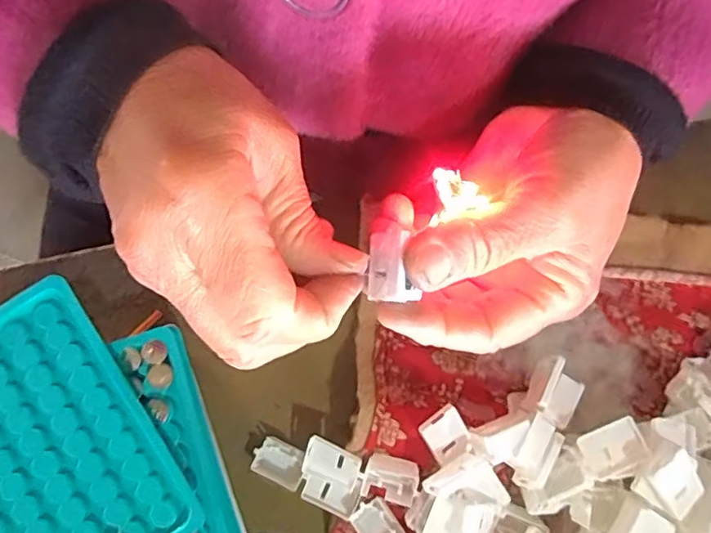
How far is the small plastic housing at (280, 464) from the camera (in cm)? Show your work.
Edge pixels: (253, 449), (302, 474)
Physical size ~ 2.7 cm
Apparent size = sqrt((302 - 253)**2 + (474 - 449)**2) = 55 px
Focal length ~ 580 px
Distance = focal length * physical size / apparent size = 580 * 2.7 / 55 = 28.5 cm
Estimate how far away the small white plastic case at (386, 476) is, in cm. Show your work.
Edge pixels: (364, 472), (418, 486)
Physical size ~ 2.7 cm
Apparent size = sqrt((418 - 364)**2 + (486 - 472)**2) = 56 px
Distance = focal length * physical size / apparent size = 580 * 2.7 / 56 = 28.0 cm
